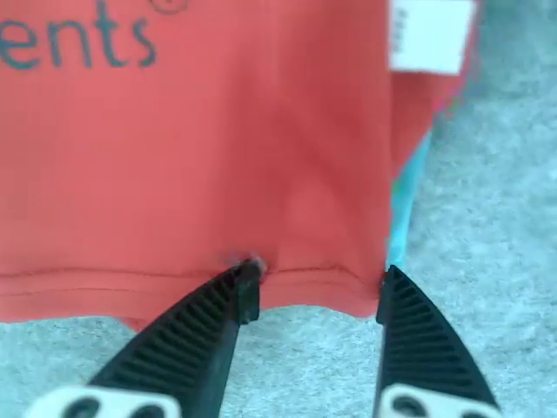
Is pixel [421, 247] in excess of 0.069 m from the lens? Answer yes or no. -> yes
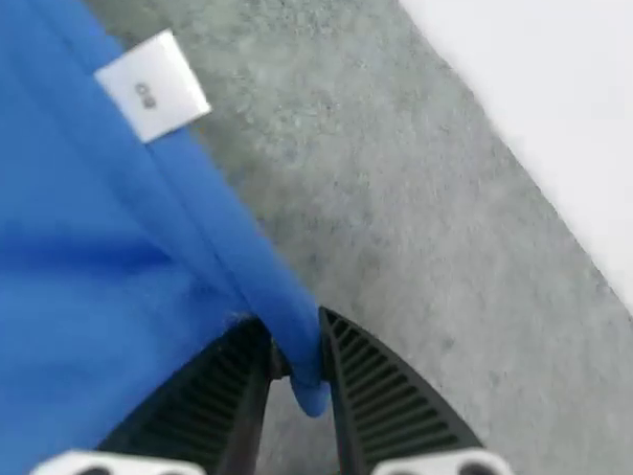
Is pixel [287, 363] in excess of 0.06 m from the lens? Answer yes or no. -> yes
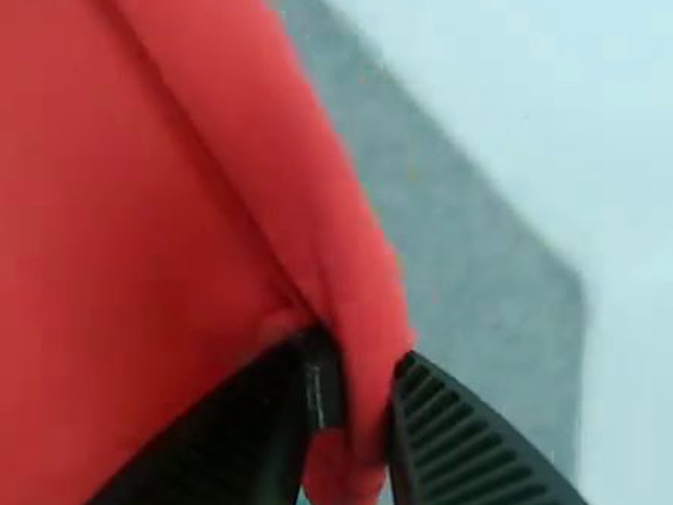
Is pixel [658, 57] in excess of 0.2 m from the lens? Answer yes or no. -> yes
